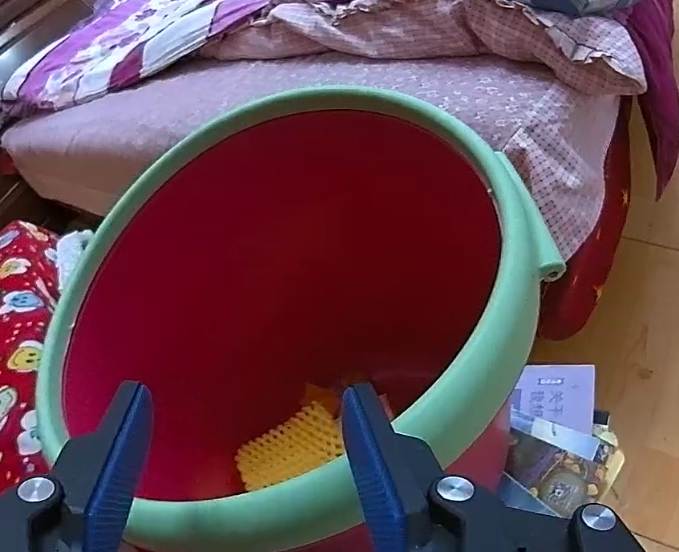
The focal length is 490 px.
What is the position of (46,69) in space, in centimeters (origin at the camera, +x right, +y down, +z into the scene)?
(-100.6, -73.8, 141.2)

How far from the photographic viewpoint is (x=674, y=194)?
0.826 m

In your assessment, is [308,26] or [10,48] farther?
[10,48]

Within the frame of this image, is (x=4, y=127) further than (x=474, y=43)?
Yes

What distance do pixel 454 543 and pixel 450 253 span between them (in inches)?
8.75

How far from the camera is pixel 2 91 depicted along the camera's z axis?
4.717 ft

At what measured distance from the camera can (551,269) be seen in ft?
0.573

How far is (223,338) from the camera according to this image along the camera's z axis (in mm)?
338

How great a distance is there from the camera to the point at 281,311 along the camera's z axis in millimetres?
357

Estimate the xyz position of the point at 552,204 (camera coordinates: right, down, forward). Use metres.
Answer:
(0.193, -0.062, 0.412)

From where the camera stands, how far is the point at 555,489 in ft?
1.055

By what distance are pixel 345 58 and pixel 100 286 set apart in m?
0.488

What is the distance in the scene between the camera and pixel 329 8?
2.031 ft

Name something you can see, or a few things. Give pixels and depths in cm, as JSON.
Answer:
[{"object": "bin", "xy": [295, 528], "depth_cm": 12.3}]

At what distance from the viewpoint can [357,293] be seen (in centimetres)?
35.5

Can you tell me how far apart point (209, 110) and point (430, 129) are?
583 millimetres

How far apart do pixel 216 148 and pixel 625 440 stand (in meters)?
0.656

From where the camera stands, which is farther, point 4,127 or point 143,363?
point 4,127
